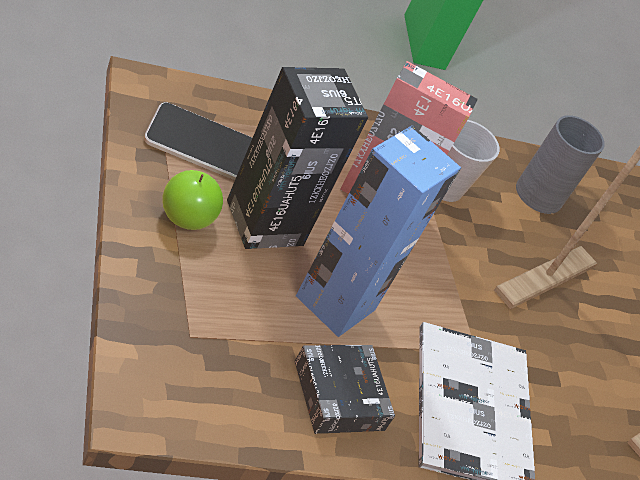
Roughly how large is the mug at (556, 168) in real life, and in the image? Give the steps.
Actual span ≈ 12.5 cm
Edge pixels: (531, 207), (588, 122)
Apparent span = √((588 - 531)² + (207 - 122)²) = 102 px
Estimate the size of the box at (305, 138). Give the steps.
Actual span ≈ 21.6 cm
Edge pixels: (260, 247), (335, 68)
Apparent span = √((335 - 260)² + (247 - 68)²) = 194 px
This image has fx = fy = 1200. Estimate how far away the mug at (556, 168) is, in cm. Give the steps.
Depth = focal length × actual span / apparent span = 1200 × 12.5 / 102 = 147.1 cm
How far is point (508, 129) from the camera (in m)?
3.091
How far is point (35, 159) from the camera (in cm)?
247.8
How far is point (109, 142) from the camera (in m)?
1.341
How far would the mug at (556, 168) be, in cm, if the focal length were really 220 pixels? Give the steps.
Depth = focal length × actual span / apparent span = 220 × 12.5 / 102 = 27.0 cm
